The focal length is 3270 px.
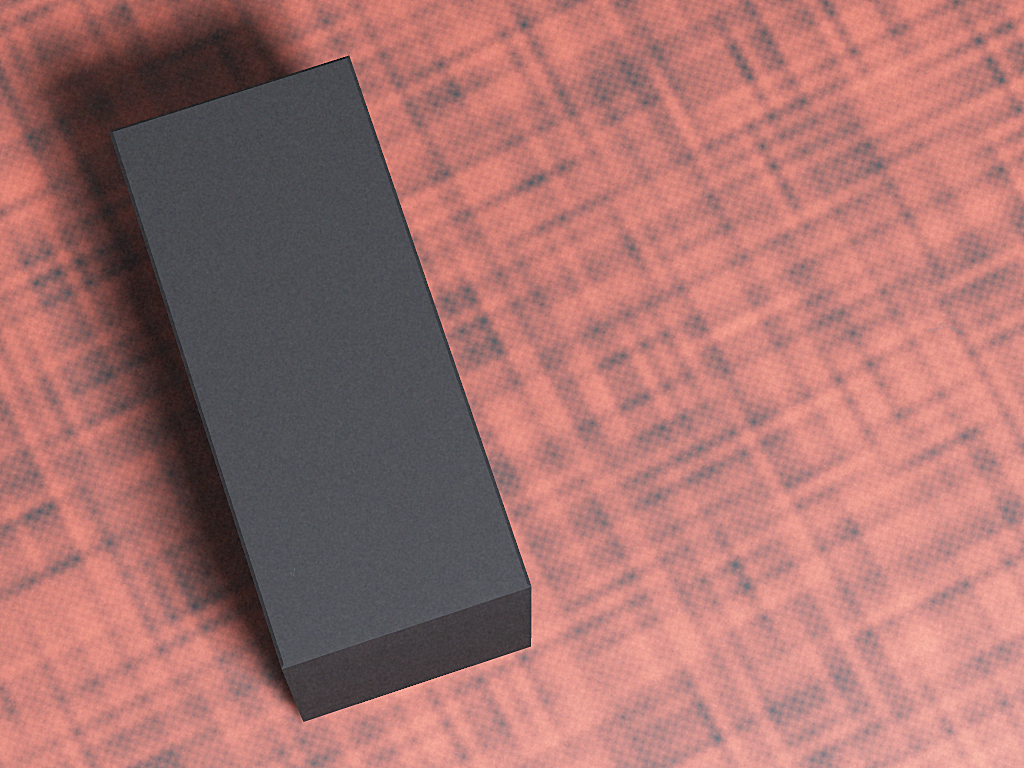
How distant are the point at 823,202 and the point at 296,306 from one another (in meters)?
0.111

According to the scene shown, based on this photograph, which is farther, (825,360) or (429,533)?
(825,360)

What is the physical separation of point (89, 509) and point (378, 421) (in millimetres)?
75

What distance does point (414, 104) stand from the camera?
0.594 meters

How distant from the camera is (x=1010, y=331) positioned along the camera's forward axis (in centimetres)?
58.2

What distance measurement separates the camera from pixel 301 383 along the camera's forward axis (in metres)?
0.525

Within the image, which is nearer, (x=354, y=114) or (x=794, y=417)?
(x=354, y=114)

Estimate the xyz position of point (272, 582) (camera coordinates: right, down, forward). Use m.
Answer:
(-0.038, 0.031, 0.517)

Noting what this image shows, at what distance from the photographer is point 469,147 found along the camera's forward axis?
0.591 metres

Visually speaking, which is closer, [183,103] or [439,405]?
[439,405]

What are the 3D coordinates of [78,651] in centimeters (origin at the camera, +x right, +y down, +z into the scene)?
(-7.5, 4.6, 56.8)

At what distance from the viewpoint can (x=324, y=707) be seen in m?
0.557

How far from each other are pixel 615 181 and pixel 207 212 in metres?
0.089

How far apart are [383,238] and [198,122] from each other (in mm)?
37

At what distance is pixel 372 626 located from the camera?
1.689 feet

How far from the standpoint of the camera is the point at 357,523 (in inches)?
20.43

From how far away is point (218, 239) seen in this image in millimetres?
531
